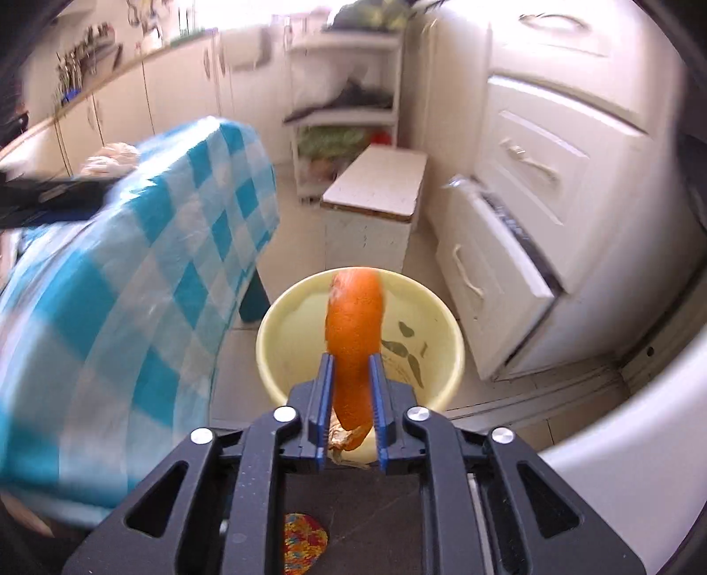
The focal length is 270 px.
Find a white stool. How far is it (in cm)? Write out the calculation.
Pixel: (369, 206)
Edge pixels: (321, 200), (414, 218)
Apparent span = √((414 − 321)² + (218 − 200)²) = 95 px
True span ≈ 16.4 cm
Depth = focal length × true span ÷ apparent span = 270 × 16.4 ÷ 95 = 46.6 cm
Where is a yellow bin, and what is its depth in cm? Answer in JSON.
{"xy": [423, 344], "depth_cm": 36.0}
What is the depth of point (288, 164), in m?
1.052
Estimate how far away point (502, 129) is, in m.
0.346
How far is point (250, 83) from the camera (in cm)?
75.3
